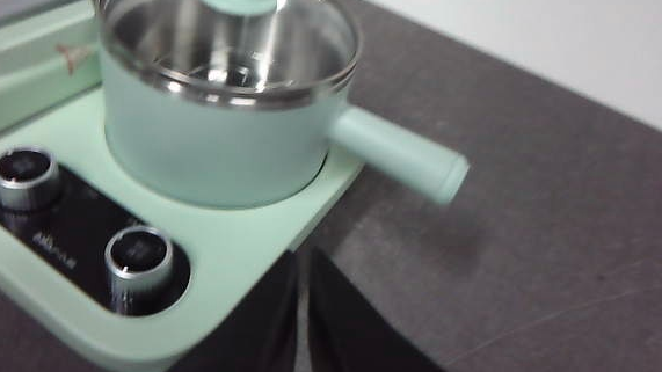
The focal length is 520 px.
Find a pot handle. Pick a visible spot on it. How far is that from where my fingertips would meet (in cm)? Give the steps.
Where the fingertips would meet: at (304, 267), depth ≈ 12.3 cm
Pot handle: at (398, 154), depth ≈ 29.8 cm
Forward = object depth − fingertip depth = 29.8 − 12.3 = 17.5 cm
Right of the fingertips ≈ 5.5 cm
Down from the fingertips ≈ -2.2 cm
Total distance = √(forward² + right² + down²) = √(17.5² + 5.5² + (-2.2)²) = 18.5 cm
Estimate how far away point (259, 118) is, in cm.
27.2
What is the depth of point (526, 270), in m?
0.404
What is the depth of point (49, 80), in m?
0.337
